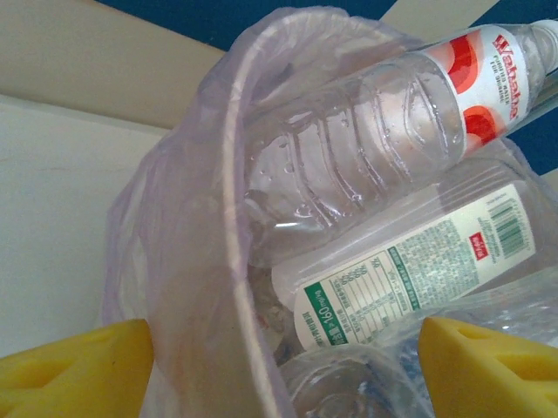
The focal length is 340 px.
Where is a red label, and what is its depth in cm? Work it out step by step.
Location: (479, 247)
Edges: (474, 234), (483, 258)
Span in pixels = √((483 − 474)² + (258 − 234)²) = 26 px
Actual span ≈ 1.1 cm
Distance = focal length × actual span ÷ span in pixels = 340 × 1.1 ÷ 26 = 14.4 cm
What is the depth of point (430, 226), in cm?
14.9
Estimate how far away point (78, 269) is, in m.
0.316
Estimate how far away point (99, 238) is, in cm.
34.1
